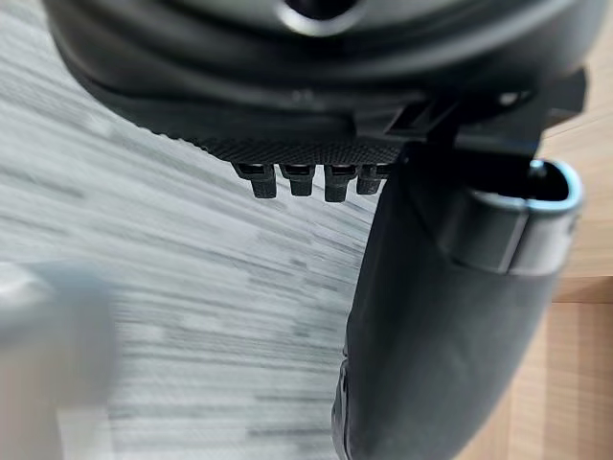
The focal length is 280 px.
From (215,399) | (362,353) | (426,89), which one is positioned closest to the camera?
(426,89)

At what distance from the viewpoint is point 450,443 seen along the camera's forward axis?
6.5 cm

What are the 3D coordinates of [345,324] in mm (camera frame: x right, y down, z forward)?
(72, 226, 808)

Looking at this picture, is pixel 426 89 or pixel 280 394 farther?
pixel 280 394

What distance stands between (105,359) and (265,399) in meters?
0.334

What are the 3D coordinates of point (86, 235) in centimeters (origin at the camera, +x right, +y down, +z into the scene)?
(-40.6, -1.5, 50.0)

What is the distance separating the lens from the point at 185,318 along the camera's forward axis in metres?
0.578

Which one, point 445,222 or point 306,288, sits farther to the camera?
point 306,288

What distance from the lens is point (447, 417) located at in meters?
0.061

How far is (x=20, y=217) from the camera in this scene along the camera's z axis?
45.4 cm

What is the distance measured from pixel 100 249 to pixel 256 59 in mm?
603

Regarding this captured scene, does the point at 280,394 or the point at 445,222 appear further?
the point at 280,394

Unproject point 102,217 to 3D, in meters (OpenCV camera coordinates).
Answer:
(-0.391, -0.048, 0.515)

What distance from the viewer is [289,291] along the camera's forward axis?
720 millimetres

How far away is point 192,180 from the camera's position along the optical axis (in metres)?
0.608

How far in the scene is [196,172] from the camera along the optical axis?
61.5 centimetres

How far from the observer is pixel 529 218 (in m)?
0.042

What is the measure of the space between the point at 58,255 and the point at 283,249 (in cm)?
42.0

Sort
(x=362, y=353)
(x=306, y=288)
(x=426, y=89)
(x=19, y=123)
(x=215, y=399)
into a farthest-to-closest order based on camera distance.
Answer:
(x=306, y=288) → (x=215, y=399) → (x=19, y=123) → (x=362, y=353) → (x=426, y=89)

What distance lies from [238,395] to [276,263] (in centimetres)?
30.2

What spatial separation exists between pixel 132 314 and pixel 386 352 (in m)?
0.598

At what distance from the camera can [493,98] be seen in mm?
45

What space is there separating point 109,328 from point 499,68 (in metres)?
0.635
